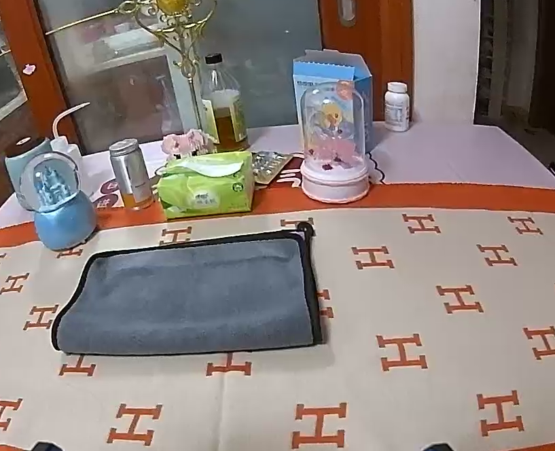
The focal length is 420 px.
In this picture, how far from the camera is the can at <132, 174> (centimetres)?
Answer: 64.5
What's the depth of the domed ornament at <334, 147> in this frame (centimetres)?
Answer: 60.1
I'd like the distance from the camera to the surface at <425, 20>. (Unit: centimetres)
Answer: 79.2
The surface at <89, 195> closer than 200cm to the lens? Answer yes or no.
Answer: yes
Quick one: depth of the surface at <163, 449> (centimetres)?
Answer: 31.8
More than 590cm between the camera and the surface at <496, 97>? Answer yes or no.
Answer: no
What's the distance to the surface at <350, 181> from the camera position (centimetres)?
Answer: 61.0
